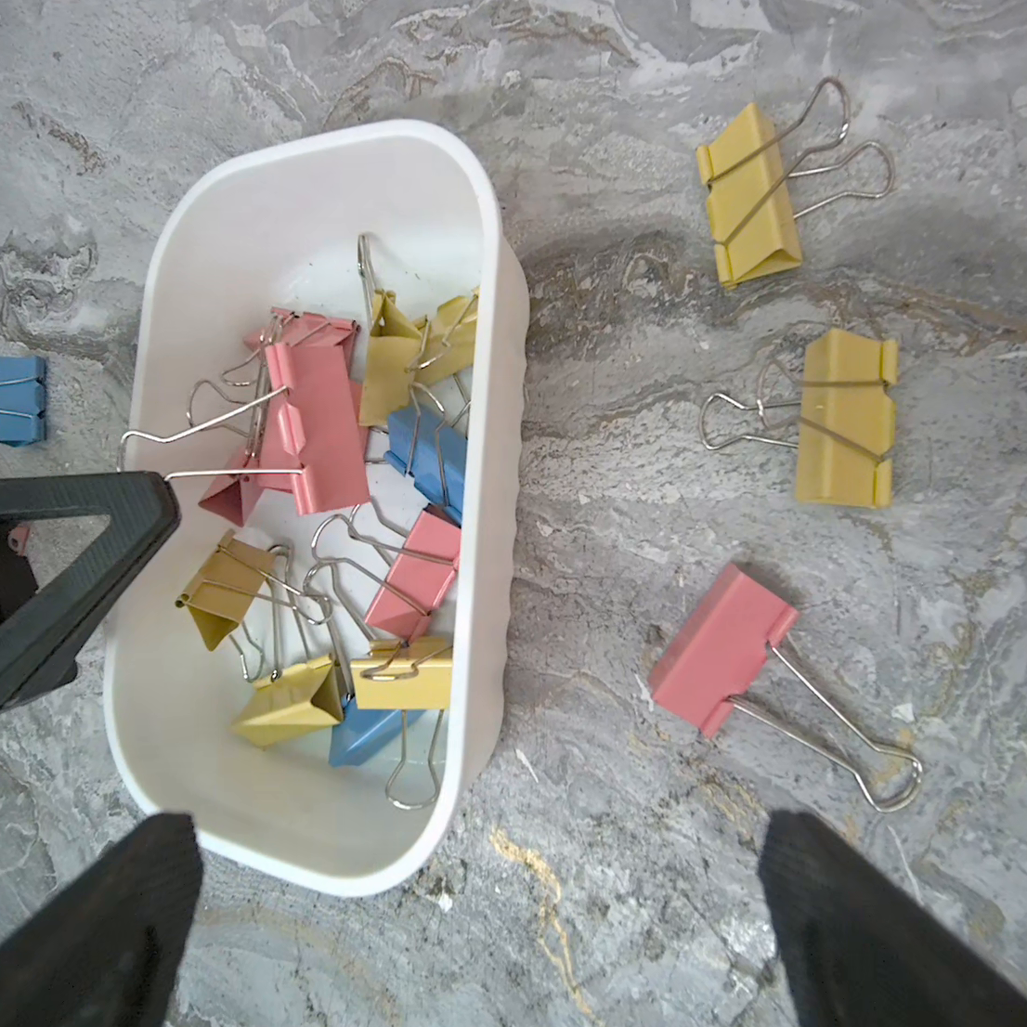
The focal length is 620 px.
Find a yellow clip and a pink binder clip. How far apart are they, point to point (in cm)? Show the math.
Yellow clip: at (294, 708), depth ≈ 26.0 cm
Pink binder clip: at (740, 623), depth ≈ 20.6 cm
Offset across the image ≈ 17.0 cm
Depth offset = 26.0 - 20.6 = 5.4 cm
Distance = √(offset across the image² + depth offset²) = √(17.0² + 5.4²) = 17.8 cm
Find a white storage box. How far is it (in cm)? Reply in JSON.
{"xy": [264, 228], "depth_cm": 28.1}
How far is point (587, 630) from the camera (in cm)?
24.1
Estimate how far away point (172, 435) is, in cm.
26.7
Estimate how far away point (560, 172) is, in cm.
26.2
